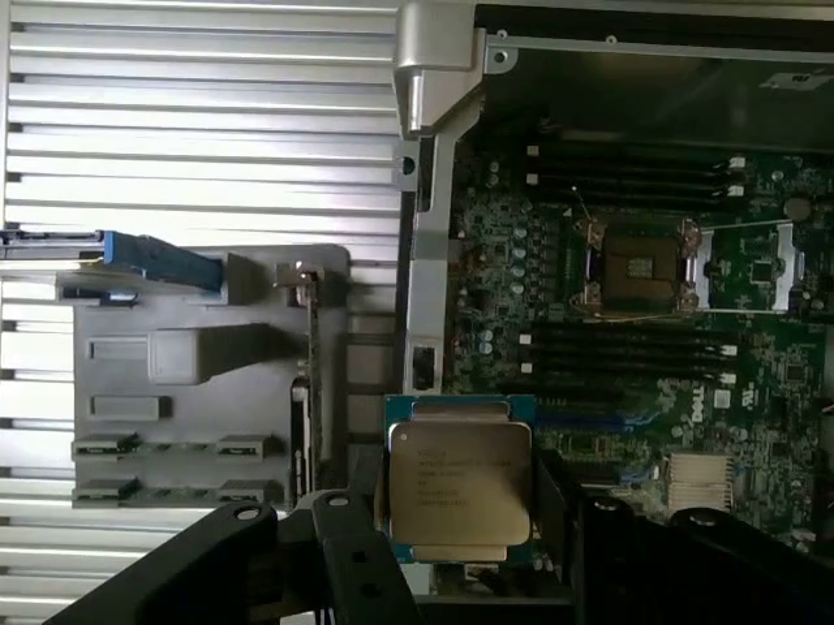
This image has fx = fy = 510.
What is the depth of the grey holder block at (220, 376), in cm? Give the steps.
Physical size ~ 21.4 cm
Endpoints: (76, 376), (344, 376)
Size in the image = 344 - 76 = 268 px
Distance = focal length * physical size / size in the image = 510 * 21.4 / 268 = 40.7 cm
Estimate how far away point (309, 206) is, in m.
0.409
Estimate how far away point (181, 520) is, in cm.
40.9
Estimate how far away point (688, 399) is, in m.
0.383
